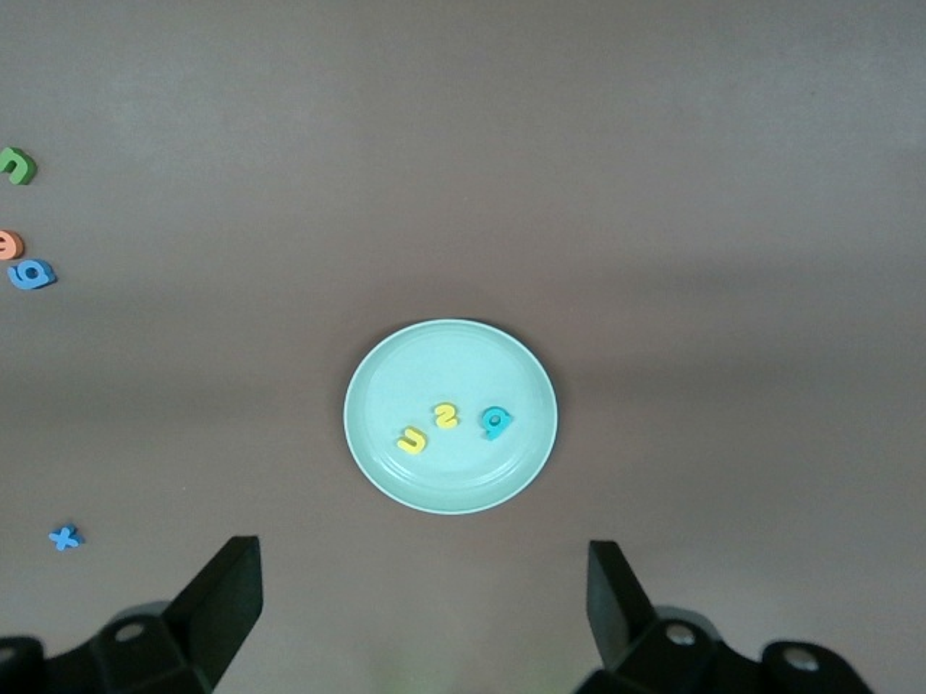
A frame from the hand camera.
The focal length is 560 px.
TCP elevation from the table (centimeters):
36.1
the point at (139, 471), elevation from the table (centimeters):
0.0
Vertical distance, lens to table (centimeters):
50.0
